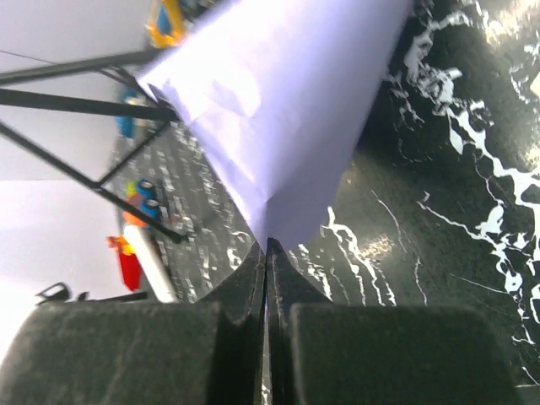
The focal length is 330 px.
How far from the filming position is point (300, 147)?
12.0cm

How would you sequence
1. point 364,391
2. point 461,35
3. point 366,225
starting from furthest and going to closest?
point 366,225 → point 461,35 → point 364,391

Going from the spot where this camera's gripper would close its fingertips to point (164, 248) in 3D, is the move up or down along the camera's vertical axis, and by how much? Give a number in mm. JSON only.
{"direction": "down", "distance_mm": 64}

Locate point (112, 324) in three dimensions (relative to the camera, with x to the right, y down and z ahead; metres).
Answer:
(-0.016, 0.012, 0.032)

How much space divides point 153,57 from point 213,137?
28.4cm

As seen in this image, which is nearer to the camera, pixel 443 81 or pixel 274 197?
pixel 274 197

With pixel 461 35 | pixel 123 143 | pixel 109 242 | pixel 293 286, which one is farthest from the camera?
pixel 123 143

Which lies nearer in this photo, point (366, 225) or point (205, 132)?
point (205, 132)

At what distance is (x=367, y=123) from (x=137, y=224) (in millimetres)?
521

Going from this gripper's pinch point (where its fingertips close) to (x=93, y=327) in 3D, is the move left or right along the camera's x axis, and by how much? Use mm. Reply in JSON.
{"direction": "left", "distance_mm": 16}

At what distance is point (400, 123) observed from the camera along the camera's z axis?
0.237 m

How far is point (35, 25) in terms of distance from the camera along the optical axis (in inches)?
23.34

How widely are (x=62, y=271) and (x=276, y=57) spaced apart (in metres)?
0.936

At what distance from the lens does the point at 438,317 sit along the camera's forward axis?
33 millimetres

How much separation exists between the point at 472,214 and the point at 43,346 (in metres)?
0.225

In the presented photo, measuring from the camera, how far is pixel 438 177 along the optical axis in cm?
21.7

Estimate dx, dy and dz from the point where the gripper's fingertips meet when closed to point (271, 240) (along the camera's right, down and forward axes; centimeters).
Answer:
(0.2, -0.5, -0.8)

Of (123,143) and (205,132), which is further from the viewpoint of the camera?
(123,143)

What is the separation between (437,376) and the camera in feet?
0.096

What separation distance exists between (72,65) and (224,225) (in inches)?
9.89

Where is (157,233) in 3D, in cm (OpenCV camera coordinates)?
(-22.9, 5.5, 66.8)

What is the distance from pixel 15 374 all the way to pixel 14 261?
0.996 metres

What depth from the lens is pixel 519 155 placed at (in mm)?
181

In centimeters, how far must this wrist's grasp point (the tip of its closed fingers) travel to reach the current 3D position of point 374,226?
13.8

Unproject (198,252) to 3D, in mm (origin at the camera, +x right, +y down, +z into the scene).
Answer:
(-113, 74, 520)

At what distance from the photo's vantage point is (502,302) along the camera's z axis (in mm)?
192

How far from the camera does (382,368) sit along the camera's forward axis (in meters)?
0.030
